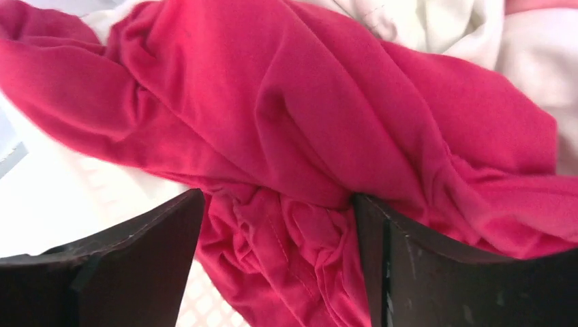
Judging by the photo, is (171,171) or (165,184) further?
(165,184)

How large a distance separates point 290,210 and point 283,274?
0.032m

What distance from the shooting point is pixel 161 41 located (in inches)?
5.44

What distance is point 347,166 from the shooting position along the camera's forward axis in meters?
0.121

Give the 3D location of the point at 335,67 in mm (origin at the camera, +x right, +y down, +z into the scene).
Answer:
(20, -37, 115)

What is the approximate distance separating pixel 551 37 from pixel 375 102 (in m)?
0.067

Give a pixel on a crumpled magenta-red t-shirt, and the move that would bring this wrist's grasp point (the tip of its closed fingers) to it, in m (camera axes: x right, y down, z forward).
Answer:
(307, 102), offset (0.014, -0.042, -0.032)

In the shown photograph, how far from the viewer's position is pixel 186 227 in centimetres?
12.5

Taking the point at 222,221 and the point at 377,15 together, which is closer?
the point at 377,15

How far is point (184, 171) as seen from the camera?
0.143 meters

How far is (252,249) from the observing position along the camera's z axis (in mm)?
138

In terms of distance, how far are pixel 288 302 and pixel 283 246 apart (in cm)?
2.8

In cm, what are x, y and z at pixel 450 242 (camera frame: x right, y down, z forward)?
(4.5, 2.2, 8.0)

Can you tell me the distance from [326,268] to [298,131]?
6.2 centimetres

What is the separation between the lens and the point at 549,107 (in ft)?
0.368

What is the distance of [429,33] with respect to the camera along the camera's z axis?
0.402 feet

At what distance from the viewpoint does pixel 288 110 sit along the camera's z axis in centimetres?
11.9
